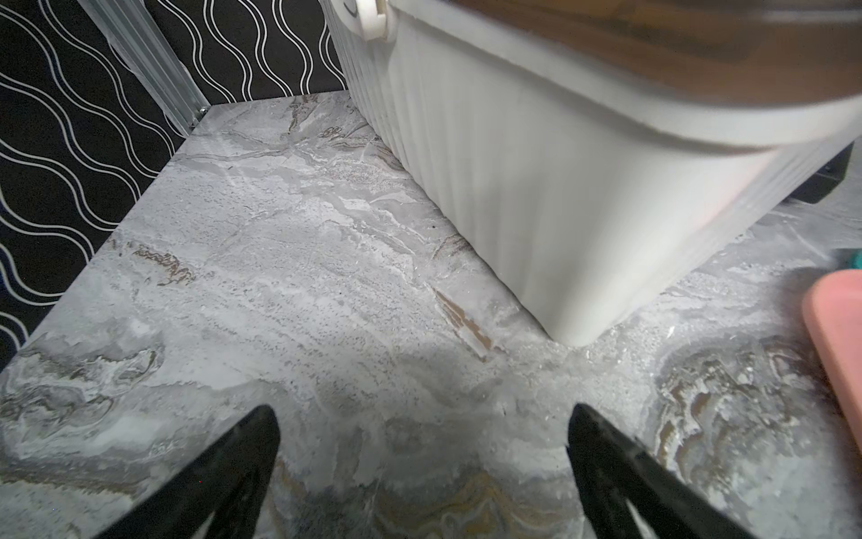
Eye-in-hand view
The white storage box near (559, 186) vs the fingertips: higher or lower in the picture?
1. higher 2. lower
1
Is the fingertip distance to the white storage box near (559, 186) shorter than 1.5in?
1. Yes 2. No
2
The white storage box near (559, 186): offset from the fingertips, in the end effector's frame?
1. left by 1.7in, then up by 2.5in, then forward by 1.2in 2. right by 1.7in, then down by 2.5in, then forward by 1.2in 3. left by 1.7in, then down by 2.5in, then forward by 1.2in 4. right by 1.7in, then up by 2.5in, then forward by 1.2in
4
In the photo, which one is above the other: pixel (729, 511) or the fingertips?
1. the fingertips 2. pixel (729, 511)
1
